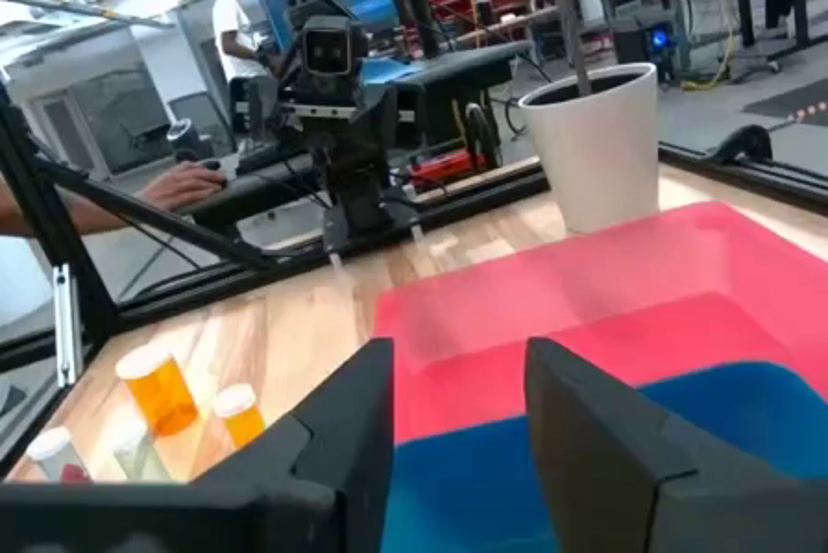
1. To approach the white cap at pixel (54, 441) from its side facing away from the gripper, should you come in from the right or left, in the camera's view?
left
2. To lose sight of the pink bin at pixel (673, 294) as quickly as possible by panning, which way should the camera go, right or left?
left
